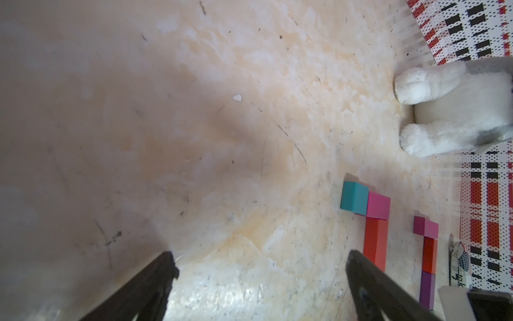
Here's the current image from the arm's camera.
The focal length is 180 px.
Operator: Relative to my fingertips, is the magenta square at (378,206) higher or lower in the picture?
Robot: The magenta square at (378,206) is higher in the picture.
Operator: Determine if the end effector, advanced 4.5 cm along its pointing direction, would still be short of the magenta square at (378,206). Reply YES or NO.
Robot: YES
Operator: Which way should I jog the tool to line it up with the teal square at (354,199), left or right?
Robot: Right, I think.
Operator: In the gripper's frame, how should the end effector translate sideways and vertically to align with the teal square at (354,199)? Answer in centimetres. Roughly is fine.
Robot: To center the teal square at (354,199) on the tool axis, the gripper moves 10 cm right and 4 cm down.
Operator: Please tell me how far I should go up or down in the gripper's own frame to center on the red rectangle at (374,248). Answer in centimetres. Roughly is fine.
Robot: The gripper's vertical error to the red rectangle at (374,248), expressed in its own frame, is 10 cm down.
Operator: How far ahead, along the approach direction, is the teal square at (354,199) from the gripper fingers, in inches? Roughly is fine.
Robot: 4 in forward.
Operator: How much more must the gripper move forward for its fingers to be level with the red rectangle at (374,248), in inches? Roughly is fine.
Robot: Approximately 3 in.
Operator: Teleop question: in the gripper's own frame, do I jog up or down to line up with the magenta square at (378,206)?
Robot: In the tool frame, pointing straight at the magenta square at (378,206) requires the gripper to move down.
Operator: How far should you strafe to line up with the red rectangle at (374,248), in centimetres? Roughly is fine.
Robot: 14 cm right to line up with the red rectangle at (374,248).
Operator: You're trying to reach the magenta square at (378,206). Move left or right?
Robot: Going by the photo, right.
